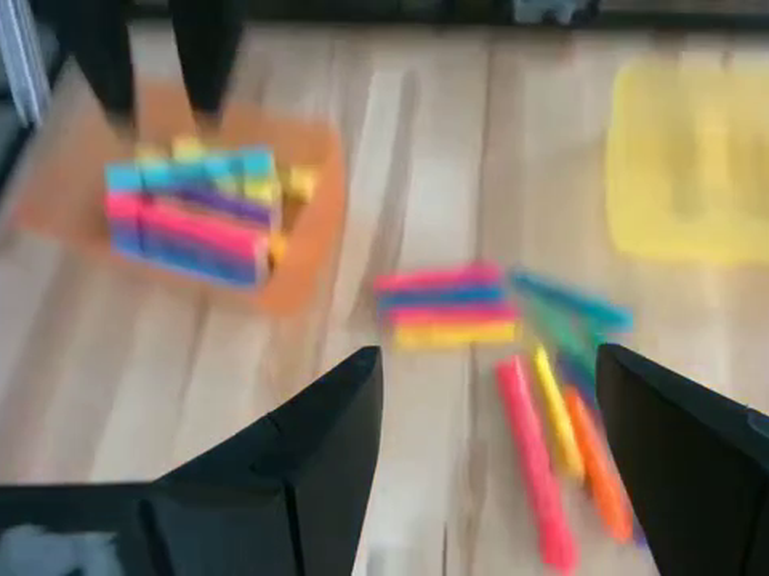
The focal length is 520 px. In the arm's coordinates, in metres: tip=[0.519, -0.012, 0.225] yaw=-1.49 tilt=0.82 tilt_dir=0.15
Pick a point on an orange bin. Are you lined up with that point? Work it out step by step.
Orange bin: pixel (60, 208)
Going straight down, the gripper lands at: (495, 482)
Gap right in the image ≈ -0.291 m
Gap up in the image ≈ 0.172 m
Image right, in the arm's axes = (cos(yaw), sin(yaw)) = (cos(-1.49), sin(-1.49)) = (0.081, -0.997)
Image up, in the arm's axes = (-sin(yaw), cos(yaw)) = (0.997, 0.081)
Move = gap right × image right + gap up × image up = -0.291 × (0.081, -0.997) + 0.172 × (0.997, 0.081) = (0.148, 0.304) m
Goal = tip + move = (0.519, -0.012) + (0.148, 0.304) = (0.667, 0.292) m
Distance to move = √(0.148² + 0.304²) = 0.338 m
Lined up (within 0.02 m)? 0.338 ≥ 0.02, so no
